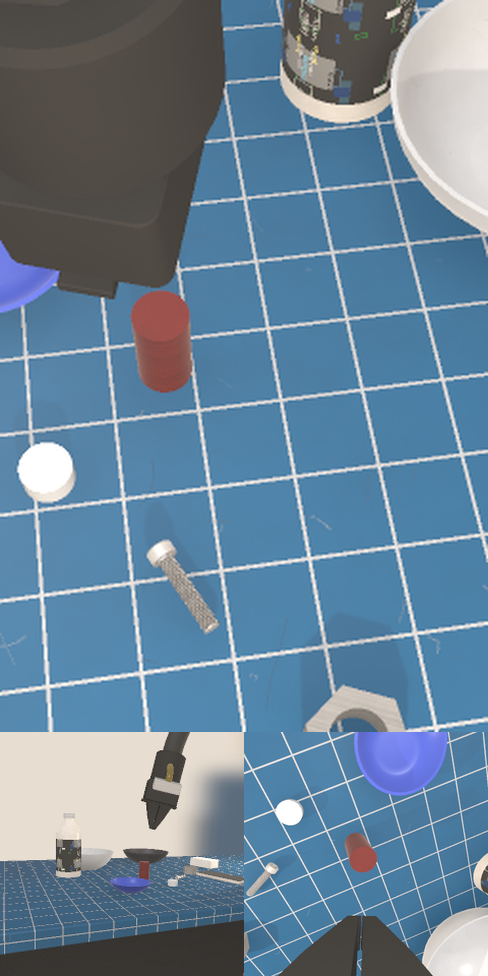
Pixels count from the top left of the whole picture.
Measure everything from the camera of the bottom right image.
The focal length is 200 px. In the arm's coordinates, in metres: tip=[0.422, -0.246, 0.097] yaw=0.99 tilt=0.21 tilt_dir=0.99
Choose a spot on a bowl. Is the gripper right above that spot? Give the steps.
Bowl: pixel (400, 759)
Where the gripper would land: (342, 844)
Gap right in the image ≈ 0.064 m
Gap up in the image ≈ 0.092 m
Image right, in the arm's axes = (cos(yaw), sin(yaw)) = (cos(0.99), sin(0.99)) = (0.549, 0.836)
Image up, in the arm's axes = (-sin(yaw), cos(yaw)) = (-0.836, 0.549)
Move = gap right × image right + gap up × image up = 0.064 × (0.549, 0.836) + 0.092 × (-0.836, 0.549) = (-0.042, 0.104) m
New position = tip + move = (0.422, -0.246) + (-0.042, 0.104) = (0.380, -0.142) m
Length of the move = √((-0.042)² + 0.104²) = 0.112 m
Lined up (within 0.02 m)? 0.112 ≥ 0.02, so no
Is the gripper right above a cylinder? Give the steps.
Cylinder: pixel (360, 853)
Where the gripper would land: (342, 844)
Gap right in the image ≈ 0.013 m
Gap up in the image ≈ 0.007 m, after correcting for the viewing angle (in raw pixels, the point is below the landing spot)
Image right, in the arm's axes = (cos(yaw), sin(yaw)) = (cos(0.99), sin(0.99)) = (0.549, 0.836)
Image up, in the arm's axes = (-sin(yaw), cos(yaw)) = (-0.836, 0.549)
Move = gap right × image right + gap up × image up = 0.013 × (0.549, 0.836) + 0.007 × (-0.836, 0.549) = (0.001, 0.015) m
New position = tip + move = (0.422, -0.246) + (0.001, 0.015) = (0.423, -0.231) m
Length of the move = √(0.001² + 0.015²) = 0.015 m
Lined up (within 0.02 m)? 0.015 < 0.02, so yes
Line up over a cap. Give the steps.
Cap: pixel (290, 812)
Where the gripper would land: (342, 844)
Gap right in the image ≈ -0.051 m
Gap up in the image ≈ 0.041 m
Image right, in the arm's axes = (cos(yaw), sin(yaw)) = (cos(0.99), sin(0.99)) = (0.549, 0.836)
Image up, in the arm's axes = (-sin(yaw), cos(yaw)) = (-0.836, 0.549)
Move = gap right × image right + gap up × image up = -0.051 × (0.549, 0.836) + 0.041 × (-0.836, 0.549) = (-0.062, -0.020) m
New position = tip + move = (0.422, -0.246) + (-0.062, -0.020) = (0.360, -0.266) m
Length of the move = √((-0.062)² + (-0.020)²) = 0.065 m
Lined up before the move (within 0.02 m)? 0.065 ≥ 0.02, so no
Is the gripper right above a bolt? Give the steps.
Bolt: pixel (262, 878)
Where the gripper would land: (342, 844)
Gap right in the image ≈ -0.089 m
Gap up in the image ≈ -0.030 m
Image right, in the arm's axes = (cos(yaw), sin(yaw)) = (cos(0.99), sin(0.99)) = (0.549, 0.836)
Image up, in the arm's axes = (-sin(yaw), cos(yaw)) = (-0.836, 0.549)
Move = gap right × image right + gap up × image up = -0.089 × (0.549, 0.836) + (-0.030) × (-0.836, 0.549) = (-0.024, -0.091) m
New position = tip + move = (0.422, -0.246) + (-0.024, -0.091) = (0.398, -0.337) m
Length of the move = √((-0.024)² + (-0.091)²) = 0.094 m
Lined up (within 0.02 m)? 0.094 ≥ 0.02, so no
